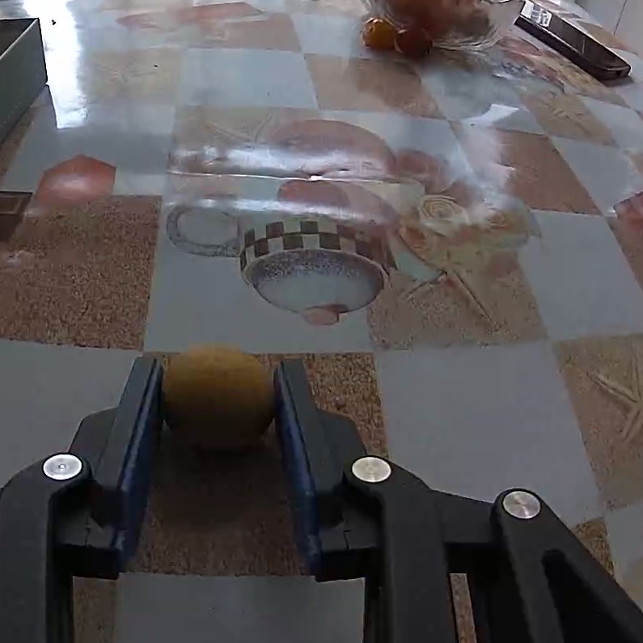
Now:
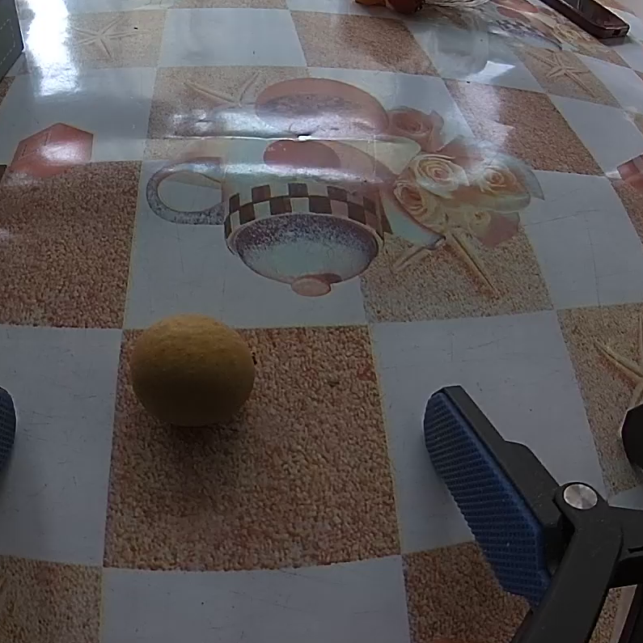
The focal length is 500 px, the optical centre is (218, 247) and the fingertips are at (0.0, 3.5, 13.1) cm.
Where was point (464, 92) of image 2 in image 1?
[468, 135]
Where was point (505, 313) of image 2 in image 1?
[503, 343]
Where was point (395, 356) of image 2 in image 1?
[397, 381]
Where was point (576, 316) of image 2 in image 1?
[570, 347]
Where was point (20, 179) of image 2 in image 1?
[45, 206]
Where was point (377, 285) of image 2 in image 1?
[382, 316]
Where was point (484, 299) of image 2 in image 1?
[483, 330]
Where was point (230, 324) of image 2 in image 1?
[245, 350]
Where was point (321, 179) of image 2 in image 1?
[331, 218]
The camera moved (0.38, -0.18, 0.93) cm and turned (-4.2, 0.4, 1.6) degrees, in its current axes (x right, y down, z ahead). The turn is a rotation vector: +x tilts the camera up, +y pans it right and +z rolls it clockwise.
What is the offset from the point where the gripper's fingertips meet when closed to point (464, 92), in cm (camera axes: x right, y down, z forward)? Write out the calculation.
Same point in image 1: (468, 135)
Lens distortion: too large to triangulate
Depth by eye ≈ 20.3 cm
Right of the camera ≈ 11.4 cm
Down from the camera ≈ -7.1 cm
From the fingertips = (right, down, depth) − fingertips = (11.4, -7.1, 20.3) − (0.0, 3.5, 13.1) = (11.4, -10.6, 7.2) cm
Between the fingers? no
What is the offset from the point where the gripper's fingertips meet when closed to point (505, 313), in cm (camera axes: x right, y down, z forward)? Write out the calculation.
Same point in image 1: (503, 343)
Lens distortion: too large to triangulate
Depth by eye ≈ 13.0 cm
Right of the camera ≈ 8.5 cm
Down from the camera ≈ 2.0 cm
From the fingertips = (right, down, depth) − fingertips = (8.5, 2.0, 13.0) − (0.0, 3.5, 13.1) = (8.5, -1.5, -0.1) cm
Between the fingers? no
